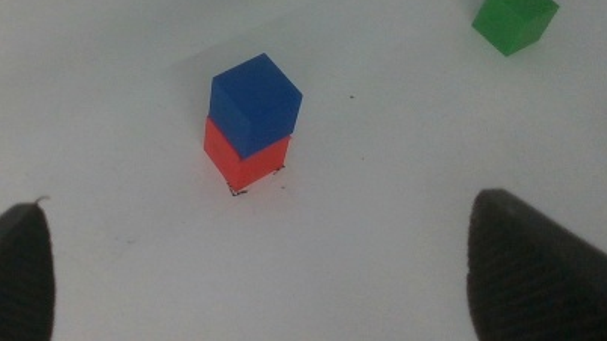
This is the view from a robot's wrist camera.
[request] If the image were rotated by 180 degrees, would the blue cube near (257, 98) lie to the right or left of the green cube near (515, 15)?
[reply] right
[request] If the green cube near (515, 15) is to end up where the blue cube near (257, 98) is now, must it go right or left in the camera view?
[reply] left
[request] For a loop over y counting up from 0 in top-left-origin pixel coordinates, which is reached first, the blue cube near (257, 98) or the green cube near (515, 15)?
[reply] the green cube
